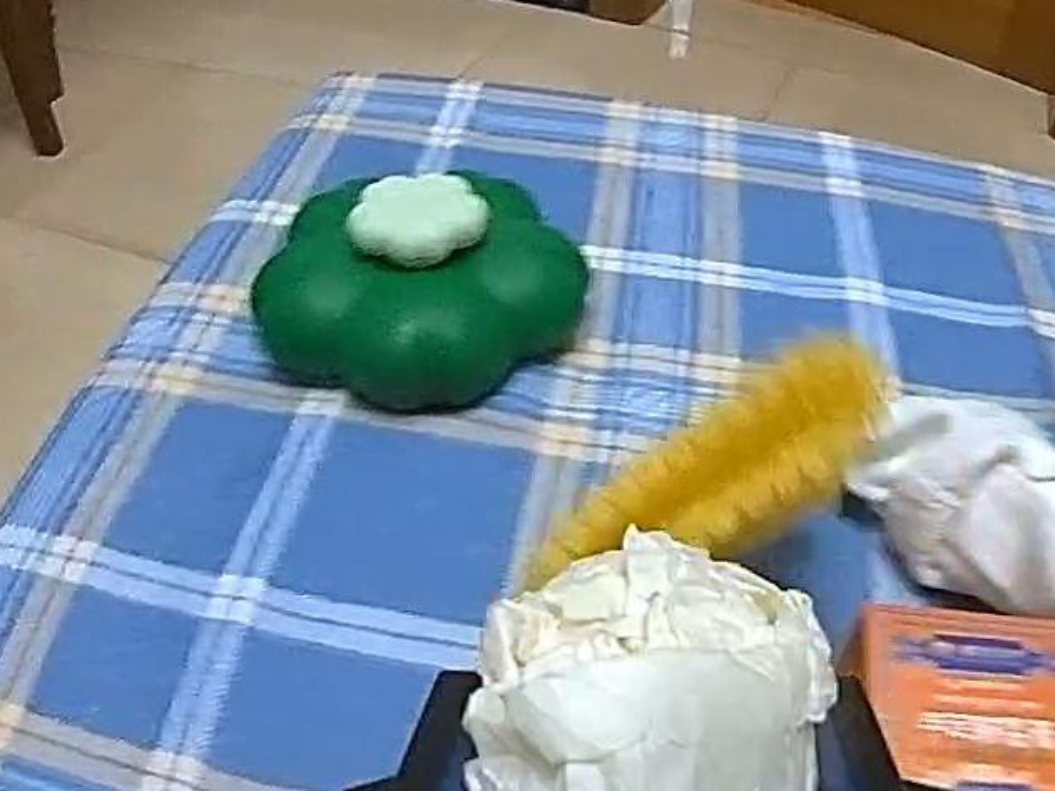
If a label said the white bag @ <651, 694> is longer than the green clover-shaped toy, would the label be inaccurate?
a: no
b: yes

b

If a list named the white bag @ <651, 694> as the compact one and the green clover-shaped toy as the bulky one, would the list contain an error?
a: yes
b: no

b

